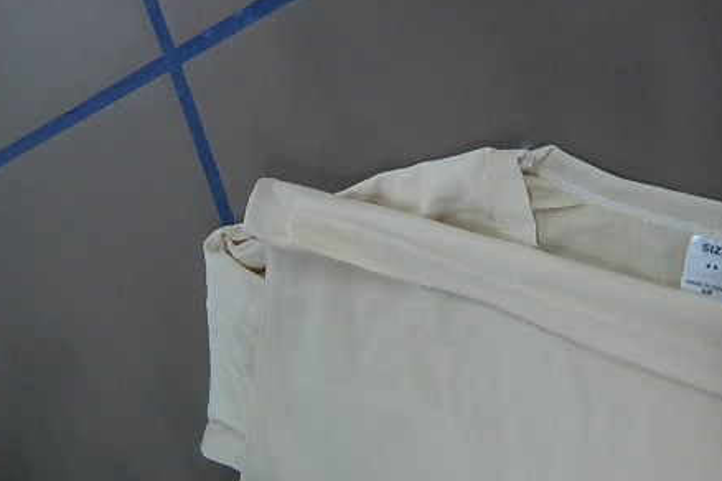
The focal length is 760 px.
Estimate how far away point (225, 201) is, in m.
0.428
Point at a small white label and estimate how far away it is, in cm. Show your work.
Location: (712, 261)
Edge pixels: (706, 297), (718, 239)
Size in pixels = sqrt((718 - 706)**2 + (297 - 239)**2) = 59 px
Actual size ~ 2.4 cm
Distance = focal length * actual size / size in pixels = 760 * 2.4 / 59 = 30.9 cm
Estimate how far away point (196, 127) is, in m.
0.429
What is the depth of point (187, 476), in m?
0.471
